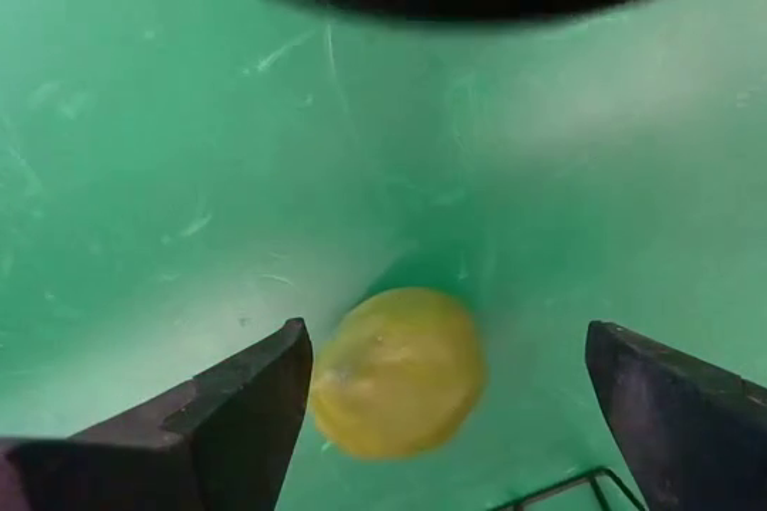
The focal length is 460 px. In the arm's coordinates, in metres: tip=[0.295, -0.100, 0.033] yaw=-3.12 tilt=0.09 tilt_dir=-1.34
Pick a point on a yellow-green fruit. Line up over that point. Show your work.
Yellow-green fruit: pixel (398, 382)
Going straight down, the gripper lands at: (447, 309)
Gap right in the image ≈ -0.013 m
Gap up in the image ≈ -0.015 m
Image right, in the arm's axes = (cos(yaw), sin(yaw)) = (cos(-3.12), sin(-3.12)) = (-1.000, -0.022)
Image up, in the arm's axes = (-sin(yaw), cos(yaw)) = (0.022, -1.000)
Move = gap right * image right + gap up * image up = -0.013 * (-1.000, -0.022) + (-0.015) * (0.022, -1.000) = (0.013, 0.015) m
Target = tip + move = (0.295, -0.100) + (0.013, 0.015) = (0.308, -0.085) m
Length of the move = sqrt(0.013^2 + 0.015^2) = 0.01985 m
Lined up before moving (within 0.02 m)? 0.01985 < 0.02, so yes
